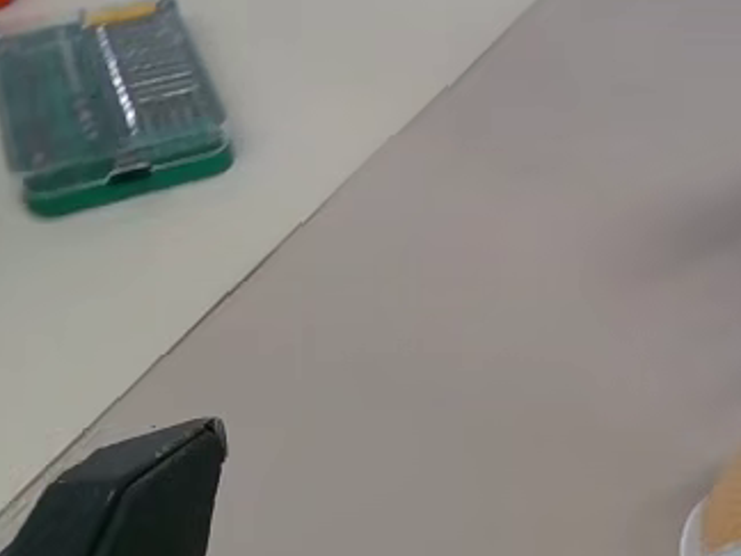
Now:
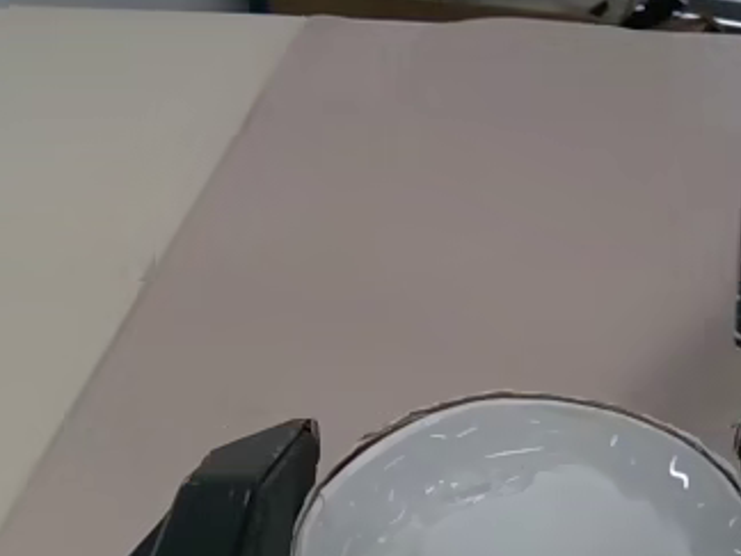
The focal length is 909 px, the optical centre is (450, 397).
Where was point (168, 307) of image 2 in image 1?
[519, 52]
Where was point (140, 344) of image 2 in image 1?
[491, 73]
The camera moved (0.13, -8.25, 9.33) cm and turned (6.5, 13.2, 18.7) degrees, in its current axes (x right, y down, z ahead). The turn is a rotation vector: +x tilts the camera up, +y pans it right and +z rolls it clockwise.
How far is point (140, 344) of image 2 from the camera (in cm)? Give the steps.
Same point in image 1: (491, 73)
Lens distortion: small
Without the rotation = (491, 73) rotated by (-6.5, -13.2, -18.7) degrees = (195, 214)
Parallax in y = 214 − 344 = -130 px
Pixels from centre = 214 − 397 = -183 px
Depth = (focal length × move down − pixels from centre × move ahead) / parallax = (909 × (-8.25) − (-183) × 9.33) / (-130) = (-7499.25 − (-1707.39)) / (-130) = -5791.86 / (-130) = 44.6 cm
